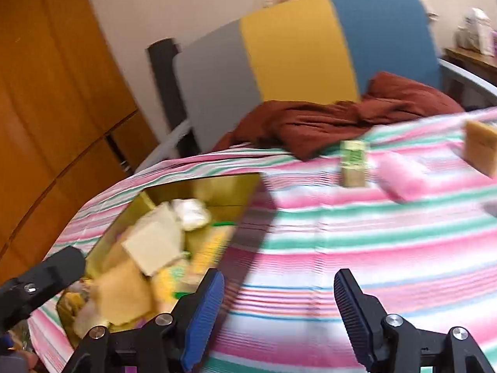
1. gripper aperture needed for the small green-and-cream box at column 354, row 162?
3.3 centimetres
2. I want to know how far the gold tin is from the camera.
29.9 centimetres
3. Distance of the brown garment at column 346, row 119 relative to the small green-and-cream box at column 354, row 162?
15.3 centimetres
